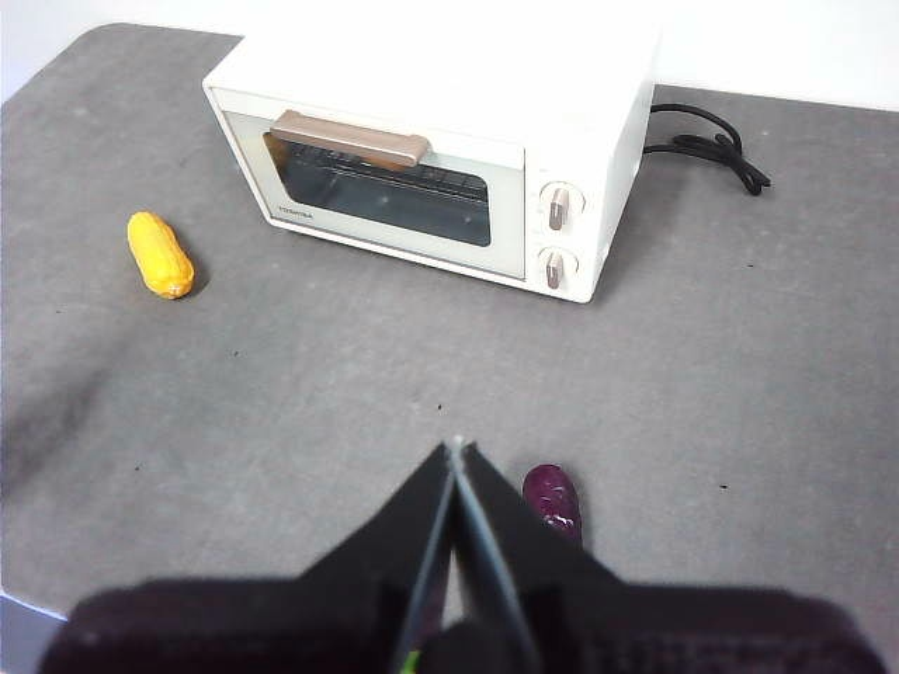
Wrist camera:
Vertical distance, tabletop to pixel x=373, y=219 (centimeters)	7.1
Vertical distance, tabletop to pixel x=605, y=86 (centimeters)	19.8
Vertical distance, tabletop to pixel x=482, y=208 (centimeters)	11.8
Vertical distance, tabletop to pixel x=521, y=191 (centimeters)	14.8
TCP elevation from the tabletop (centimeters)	38.8
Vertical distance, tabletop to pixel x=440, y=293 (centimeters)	0.0
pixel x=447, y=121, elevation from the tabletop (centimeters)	19.8
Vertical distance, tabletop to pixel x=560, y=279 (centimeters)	6.4
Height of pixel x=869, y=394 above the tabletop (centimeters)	0.0
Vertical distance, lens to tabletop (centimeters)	51.3
